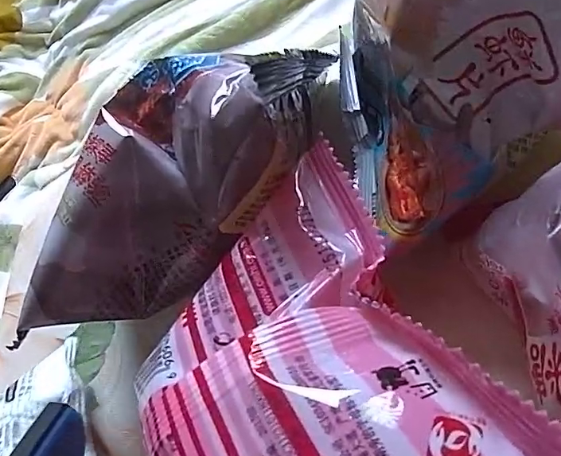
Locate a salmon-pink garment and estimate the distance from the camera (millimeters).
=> I can't find the salmon-pink garment in this picture.
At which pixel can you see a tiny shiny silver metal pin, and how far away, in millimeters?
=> This photo doesn't show any tiny shiny silver metal pin.
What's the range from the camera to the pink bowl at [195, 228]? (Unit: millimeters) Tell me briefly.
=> I don't see any pink bowl in this image.
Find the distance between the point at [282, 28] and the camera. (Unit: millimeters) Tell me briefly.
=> Around 552mm.
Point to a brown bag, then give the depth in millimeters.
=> [155, 204], 137mm
